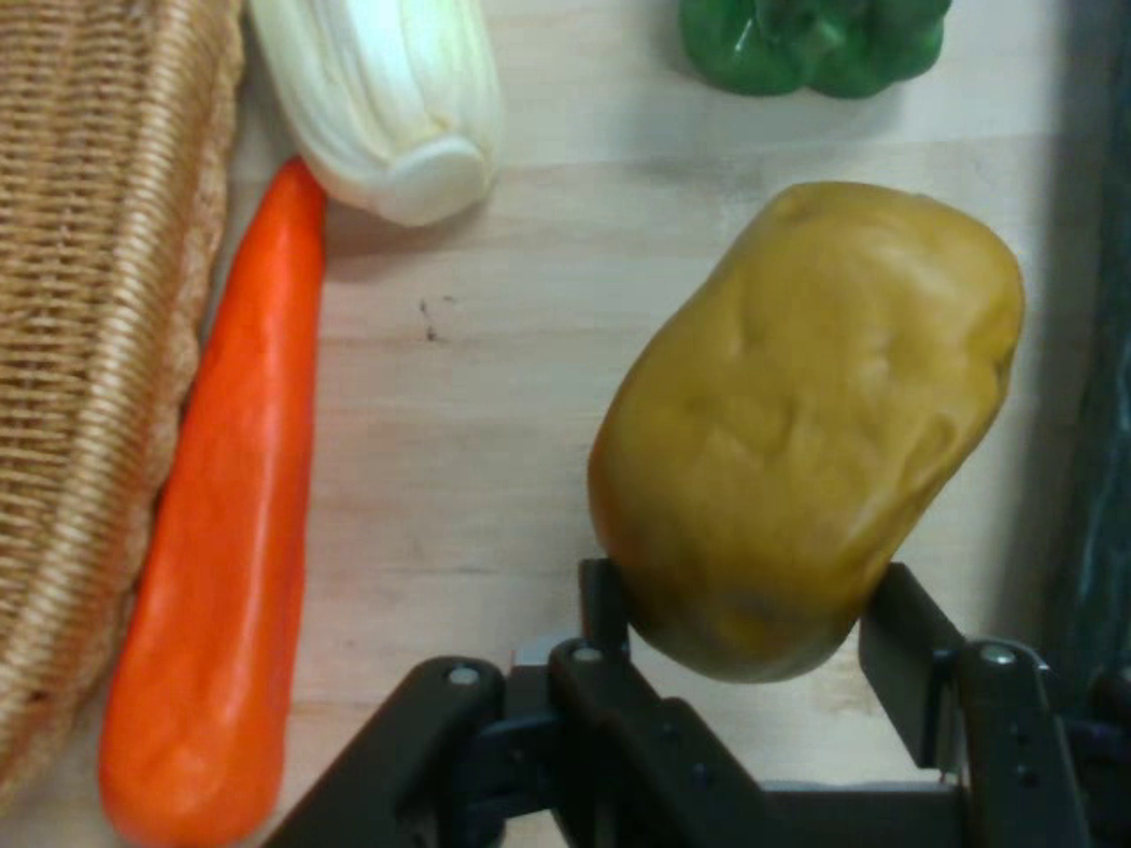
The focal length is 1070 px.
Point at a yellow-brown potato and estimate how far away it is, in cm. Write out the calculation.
Location: (803, 407)
Edges: (647, 636), (941, 206)
Apparent size = sqrt((941 - 647)^2 + (636 - 206)^2) = 521 px
Physical size: about 7.8 cm
Depth = focal length * physical size / apparent size = 1070 * 7.8 / 521 = 16.0 cm
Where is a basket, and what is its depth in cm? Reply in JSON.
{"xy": [115, 87], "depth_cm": 31.2}
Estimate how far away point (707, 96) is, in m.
0.290
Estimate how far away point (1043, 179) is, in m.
0.271
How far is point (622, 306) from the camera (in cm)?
27.9
